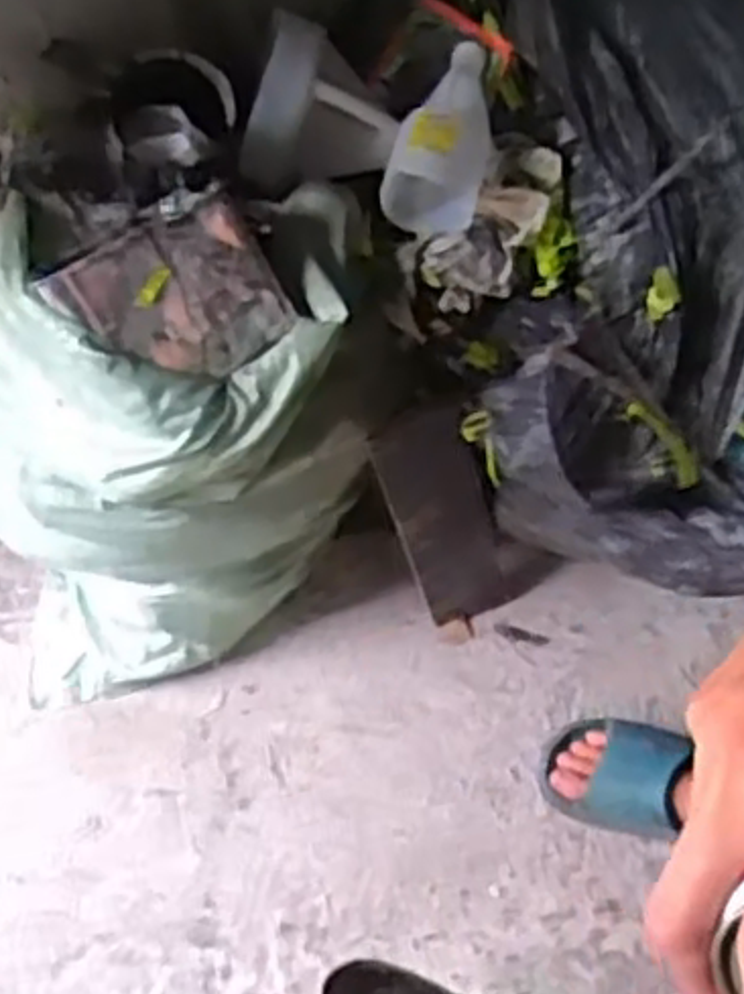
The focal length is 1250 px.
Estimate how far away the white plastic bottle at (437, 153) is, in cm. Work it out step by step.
Opposite edges: (482, 48), (413, 236)
Actual size ≈ 17.9 cm
Size in pixels = √((482 − 413)² + (236 − 48)²) = 200 px
Distance from the camera = focal length × actual size ÷ size in pixels = 1250 × 17.9 ÷ 200 = 111.9 cm
